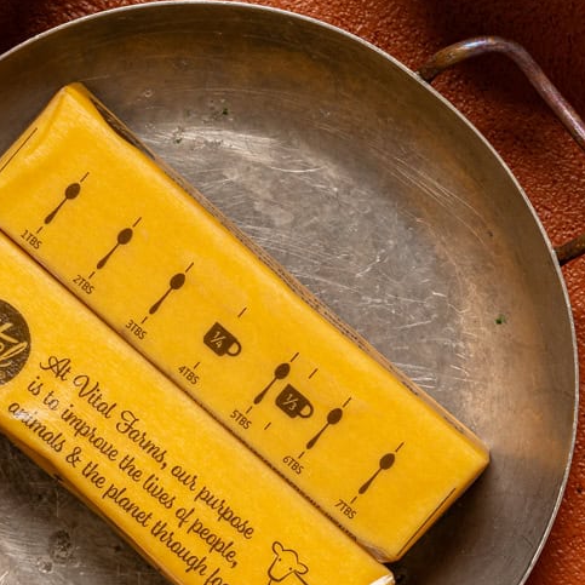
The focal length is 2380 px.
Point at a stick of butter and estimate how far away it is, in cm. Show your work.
Location: (229, 323)
Edge pixels: (19, 142), (442, 510)
Span in the image = √((442 − 19)² + (510 − 142)²) = 561 px
Physical span ≈ 12.3 cm
Distance = focal length × physical span / span in the image = 2380 × 12.3 / 561 = 52.2 cm
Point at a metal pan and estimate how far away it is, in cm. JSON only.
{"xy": [342, 241], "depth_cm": 54.5}
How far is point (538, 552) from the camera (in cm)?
53.4
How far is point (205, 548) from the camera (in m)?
0.521
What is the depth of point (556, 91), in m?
0.540
